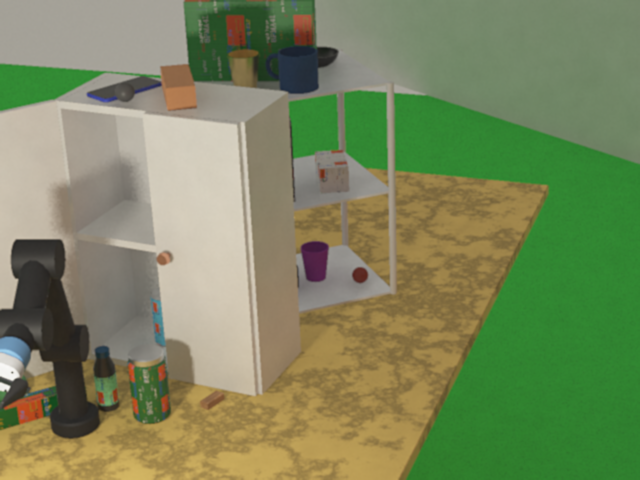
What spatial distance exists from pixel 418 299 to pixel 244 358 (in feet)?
1.868

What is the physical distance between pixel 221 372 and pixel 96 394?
261 mm

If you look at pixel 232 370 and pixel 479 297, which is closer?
pixel 232 370

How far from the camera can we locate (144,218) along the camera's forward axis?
2797mm

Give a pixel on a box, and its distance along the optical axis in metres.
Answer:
(332,171), 2.974 metres

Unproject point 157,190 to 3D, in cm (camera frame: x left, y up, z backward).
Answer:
(32.4, 9.9, -258.8)

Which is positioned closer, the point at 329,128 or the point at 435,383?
the point at 435,383

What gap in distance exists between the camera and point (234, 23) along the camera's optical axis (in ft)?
9.447

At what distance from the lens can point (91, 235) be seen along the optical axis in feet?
8.942

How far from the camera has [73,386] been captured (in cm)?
255.2

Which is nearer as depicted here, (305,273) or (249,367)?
(249,367)

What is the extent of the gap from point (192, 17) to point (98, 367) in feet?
2.666

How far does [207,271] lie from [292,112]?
14.573 feet

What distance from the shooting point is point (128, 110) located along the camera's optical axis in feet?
8.390

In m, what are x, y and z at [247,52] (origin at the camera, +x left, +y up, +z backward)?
(0.161, 0.418, -2.888)

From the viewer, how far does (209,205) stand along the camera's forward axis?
254.9 centimetres

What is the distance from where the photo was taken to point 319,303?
10.036ft

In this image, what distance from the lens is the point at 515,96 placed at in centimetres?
664.3
